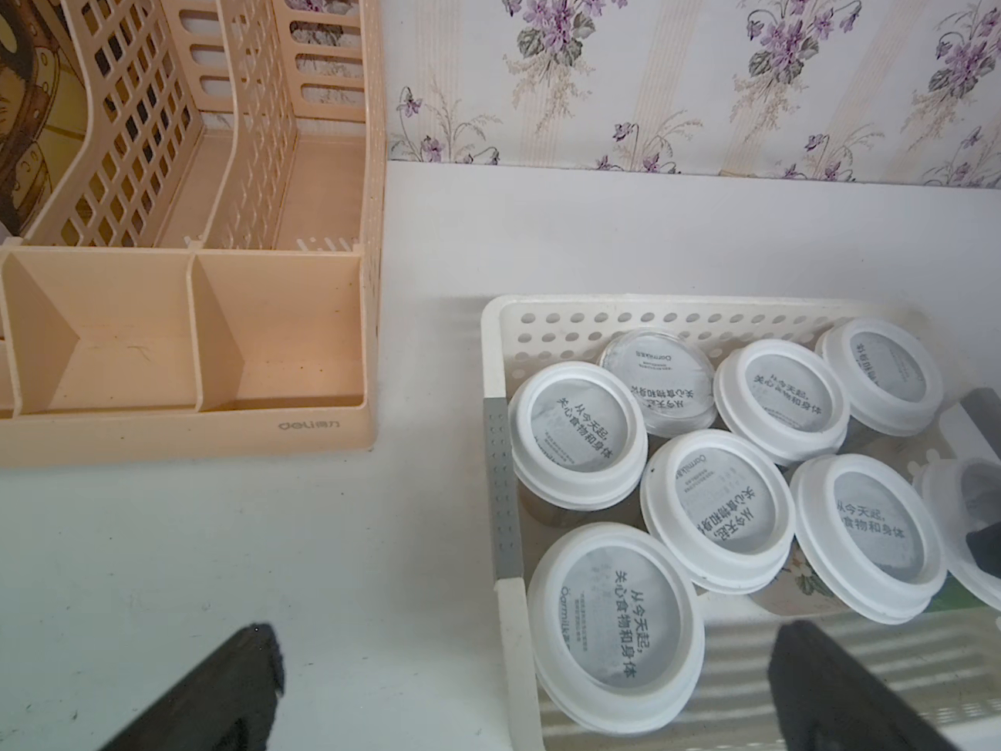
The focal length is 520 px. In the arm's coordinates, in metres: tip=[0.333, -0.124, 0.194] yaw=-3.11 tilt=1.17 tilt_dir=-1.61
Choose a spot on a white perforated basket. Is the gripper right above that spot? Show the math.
White perforated basket: pixel (598, 316)
Where the gripper would land: (467, 748)
Error right in the image ≈ 0.060 m
Error up in the image ≈ 0.189 m
Image right, in the arm's axes = (cos(yaw), sin(yaw)) = (cos(-3.11), sin(-3.11)) = (-1.000, -0.032)
Image up, in the arm's axes = (-sin(yaw), cos(yaw)) = (0.032, -1.000)
Move = error right × image right + error up × image up = 0.060 × (-1.000, -0.032) + 0.189 × (0.032, -1.000) = (-0.054, -0.191) m
Target = tip + move = (0.333, -0.124) + (-0.054, -0.191) = (0.279, -0.315) m
Length of the move = √((-0.054)² + (-0.191)²) = 0.198 m
Lined up (within 0.02 m)? 0.198 ≥ 0.02, so no
